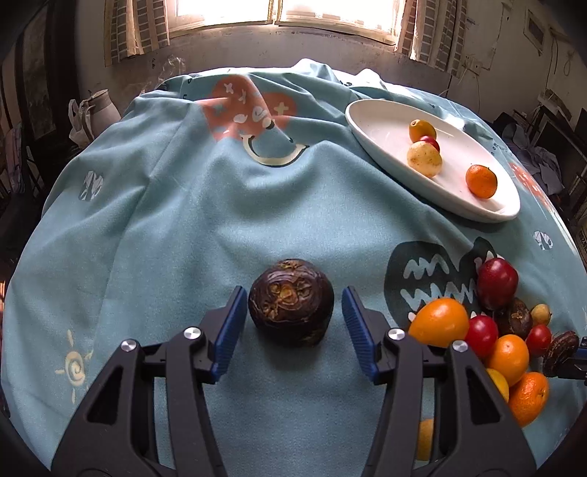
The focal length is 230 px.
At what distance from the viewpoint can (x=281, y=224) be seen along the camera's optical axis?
0.511 feet

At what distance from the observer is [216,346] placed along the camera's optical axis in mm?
72

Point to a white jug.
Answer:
[99, 110]

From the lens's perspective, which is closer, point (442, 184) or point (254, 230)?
point (254, 230)

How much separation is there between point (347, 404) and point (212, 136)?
238mm

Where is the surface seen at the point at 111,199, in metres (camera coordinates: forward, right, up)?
(0.141, -0.152, 0.028)

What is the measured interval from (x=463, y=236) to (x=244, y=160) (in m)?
0.190

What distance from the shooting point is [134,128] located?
0.193 meters

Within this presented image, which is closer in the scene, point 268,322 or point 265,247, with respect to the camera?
point 268,322

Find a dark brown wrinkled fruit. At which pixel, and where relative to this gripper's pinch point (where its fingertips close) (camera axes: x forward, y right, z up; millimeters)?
[291,312], offset (-30, -1, -2)

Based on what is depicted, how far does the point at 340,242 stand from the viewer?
0.147 meters

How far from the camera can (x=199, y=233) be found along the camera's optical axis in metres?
0.132

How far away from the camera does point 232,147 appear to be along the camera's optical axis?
0.185 metres

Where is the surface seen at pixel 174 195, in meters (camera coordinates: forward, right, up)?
(0.150, -0.089, 0.028)

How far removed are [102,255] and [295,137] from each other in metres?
0.219

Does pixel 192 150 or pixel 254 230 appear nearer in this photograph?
pixel 254 230

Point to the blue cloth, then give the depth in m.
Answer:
(165, 220), 0.135 m

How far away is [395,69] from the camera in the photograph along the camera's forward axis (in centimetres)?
78.6

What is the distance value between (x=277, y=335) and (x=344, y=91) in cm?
33.0

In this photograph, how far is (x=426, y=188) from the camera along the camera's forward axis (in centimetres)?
15.8

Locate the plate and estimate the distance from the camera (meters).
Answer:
[367, 121], 0.258 meters
